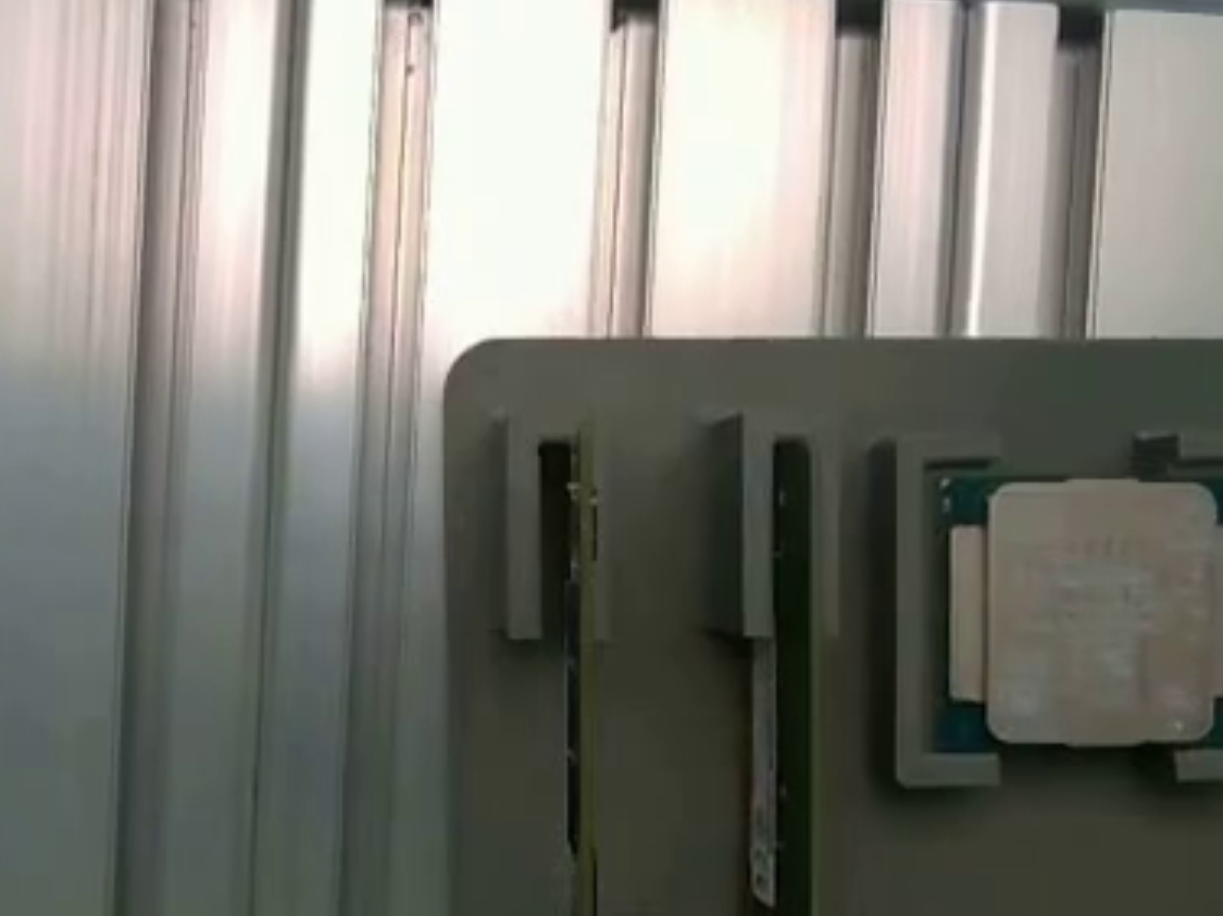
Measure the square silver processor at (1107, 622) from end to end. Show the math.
Actual size ≈ 4.3 cm
Endpoints: (1107, 480), (1107, 744)
Size in the image = 744 - 480 = 264 px
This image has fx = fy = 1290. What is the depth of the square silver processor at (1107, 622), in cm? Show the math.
Depth = focal length · actual size / size in the image = 1290 · 4.3 / 264 = 21.0 cm
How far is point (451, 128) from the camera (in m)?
0.222
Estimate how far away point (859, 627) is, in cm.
21.2
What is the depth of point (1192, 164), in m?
0.226
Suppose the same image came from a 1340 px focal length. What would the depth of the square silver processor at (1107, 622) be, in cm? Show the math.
Depth = focal length · actual size / size in the image = 1340 · 4.3 / 264 = 21.8 cm
